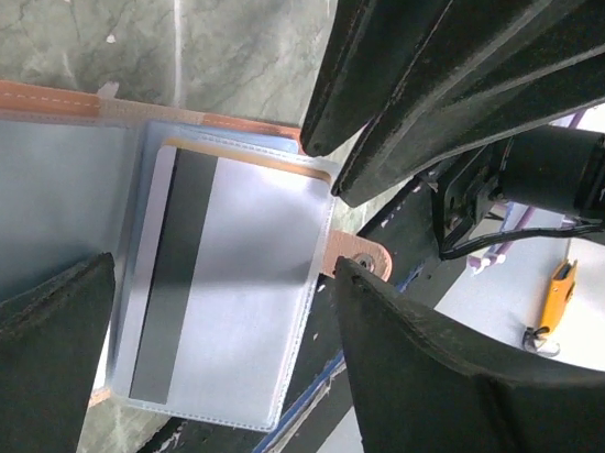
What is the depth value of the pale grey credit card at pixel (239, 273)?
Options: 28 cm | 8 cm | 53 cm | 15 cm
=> 15 cm
